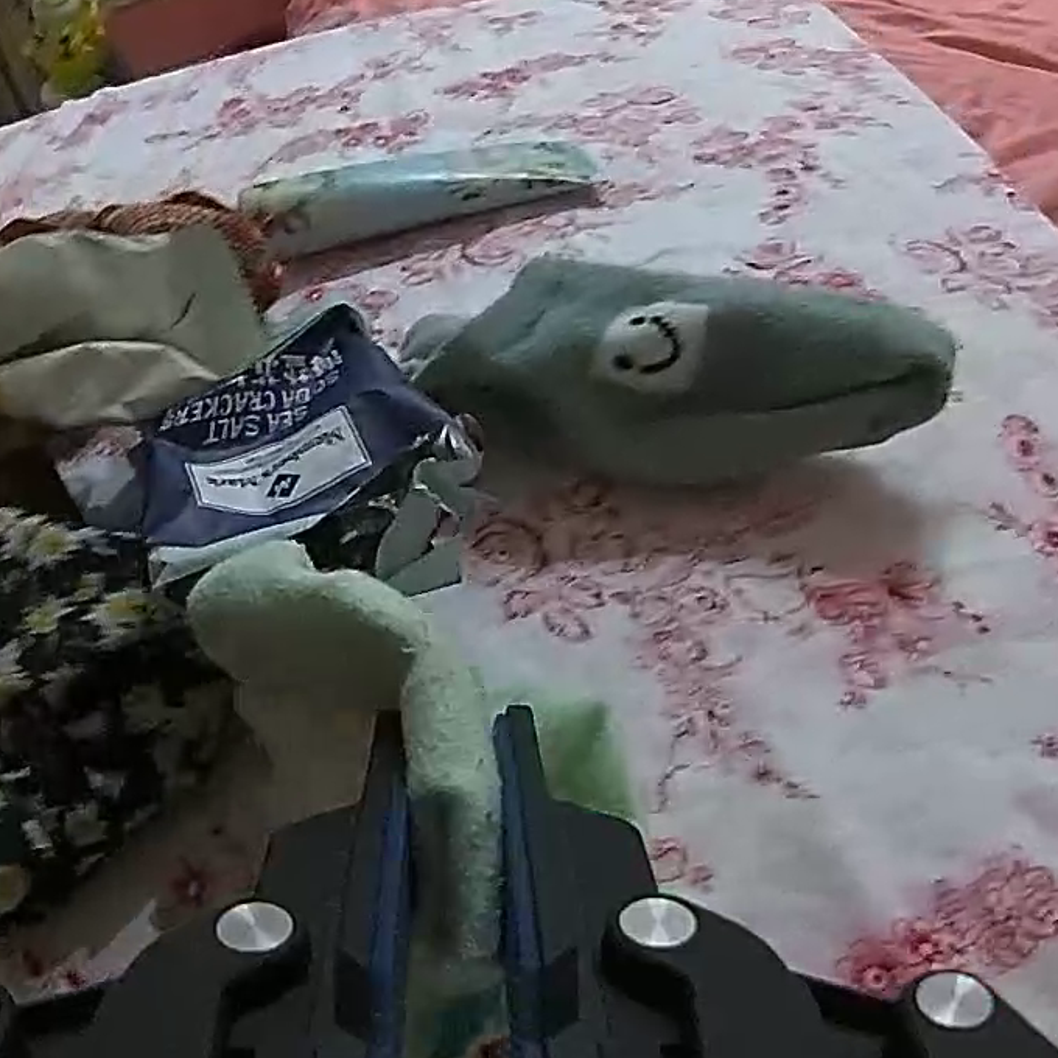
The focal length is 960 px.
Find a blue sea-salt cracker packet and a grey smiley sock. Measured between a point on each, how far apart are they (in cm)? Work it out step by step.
Blue sea-salt cracker packet: at (290, 442), depth: about 16.1 cm
Grey smiley sock: at (694, 388), depth: about 17.3 cm
Offset across the image: about 7.3 cm
Depth offset = 17.3 - 16.1 = 1.2 cm
Total distance = sqrt(offset across the image^2 + depth offset^2) = sqrt(7.3^2 + 1.2^2) = 7.4 cm
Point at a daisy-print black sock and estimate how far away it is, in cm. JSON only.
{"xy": [10, 722], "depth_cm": 13.2}
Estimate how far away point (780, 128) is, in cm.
27.8
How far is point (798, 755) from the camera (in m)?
0.143
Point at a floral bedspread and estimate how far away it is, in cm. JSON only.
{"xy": [1005, 582], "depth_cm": 15.5}
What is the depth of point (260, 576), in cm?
12.8
